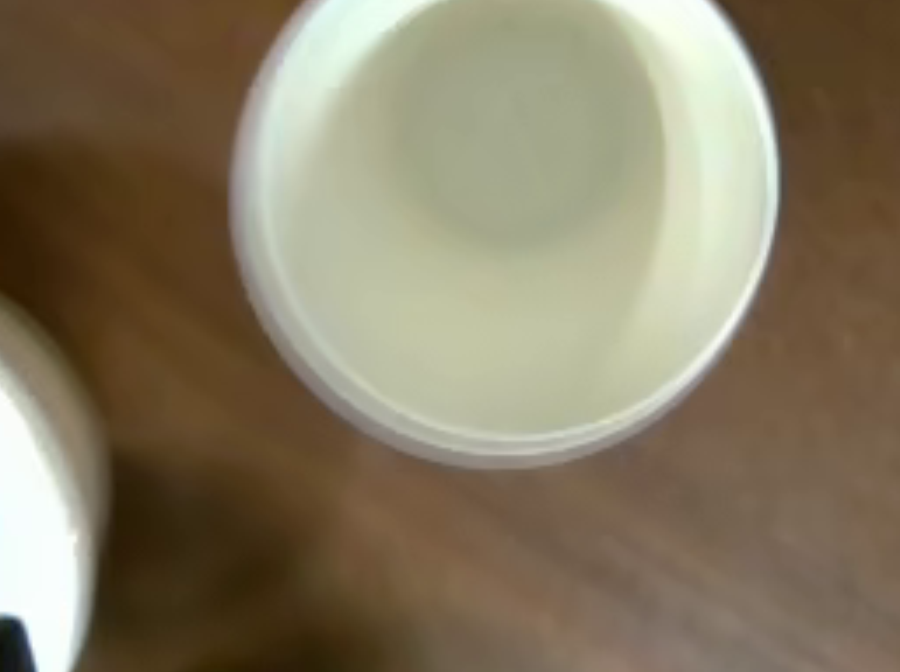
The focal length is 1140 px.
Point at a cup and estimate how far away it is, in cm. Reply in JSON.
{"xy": [502, 141], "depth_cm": 24.2}
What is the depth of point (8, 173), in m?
0.25
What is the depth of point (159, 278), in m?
0.25
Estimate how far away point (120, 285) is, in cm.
25.4
